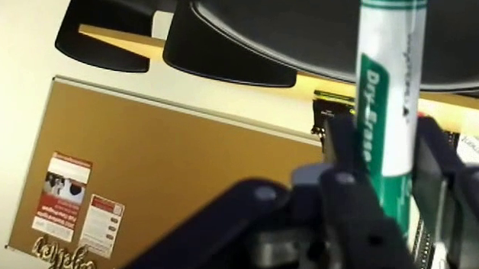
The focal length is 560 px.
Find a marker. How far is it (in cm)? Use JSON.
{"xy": [386, 3], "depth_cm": 14.4}
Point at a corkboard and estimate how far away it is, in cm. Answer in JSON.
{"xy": [169, 155], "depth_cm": 307.1}
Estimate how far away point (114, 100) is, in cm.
326.9
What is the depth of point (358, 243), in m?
0.096
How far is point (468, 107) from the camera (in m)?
1.546
